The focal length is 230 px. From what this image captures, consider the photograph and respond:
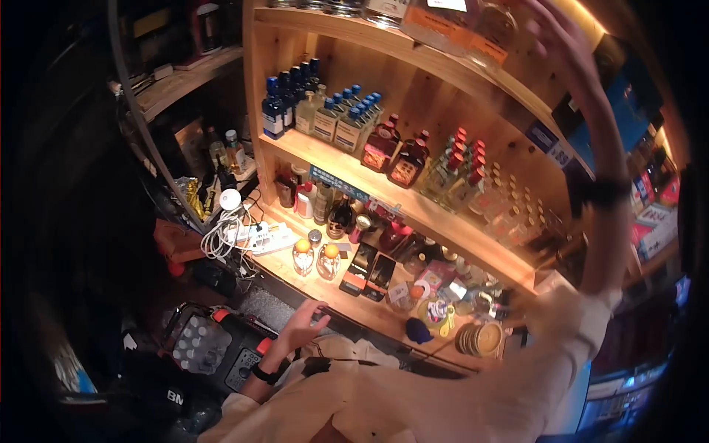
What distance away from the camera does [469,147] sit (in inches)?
22.37

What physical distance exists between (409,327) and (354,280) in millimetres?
279

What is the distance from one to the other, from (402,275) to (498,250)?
40.7 cm

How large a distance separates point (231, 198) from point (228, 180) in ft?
0.241

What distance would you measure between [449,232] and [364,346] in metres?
0.407

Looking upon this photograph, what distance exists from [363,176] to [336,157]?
3.70 inches

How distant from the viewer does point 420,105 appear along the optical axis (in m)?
0.568

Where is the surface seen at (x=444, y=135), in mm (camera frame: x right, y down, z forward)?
(275, -254, 597)

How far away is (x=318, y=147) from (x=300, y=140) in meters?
0.059

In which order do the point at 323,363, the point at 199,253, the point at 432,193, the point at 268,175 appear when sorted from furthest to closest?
the point at 199,253 > the point at 268,175 > the point at 432,193 > the point at 323,363

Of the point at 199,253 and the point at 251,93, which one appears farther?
the point at 199,253

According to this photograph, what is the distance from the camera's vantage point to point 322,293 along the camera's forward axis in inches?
31.07

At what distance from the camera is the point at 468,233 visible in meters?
0.569

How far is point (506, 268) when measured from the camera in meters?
0.536

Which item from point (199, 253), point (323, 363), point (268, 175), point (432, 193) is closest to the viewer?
point (323, 363)

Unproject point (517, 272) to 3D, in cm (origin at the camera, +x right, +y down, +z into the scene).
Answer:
(50.1, 15.6, 53.4)

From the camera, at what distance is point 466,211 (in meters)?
0.619

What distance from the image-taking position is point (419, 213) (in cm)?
56.4

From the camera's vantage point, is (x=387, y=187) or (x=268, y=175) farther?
(x=268, y=175)

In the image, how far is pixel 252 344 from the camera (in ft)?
2.341

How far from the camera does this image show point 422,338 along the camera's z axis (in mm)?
741

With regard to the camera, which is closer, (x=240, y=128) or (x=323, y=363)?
(x=323, y=363)

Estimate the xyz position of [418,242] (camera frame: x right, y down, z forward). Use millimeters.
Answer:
(234, 74, 765)
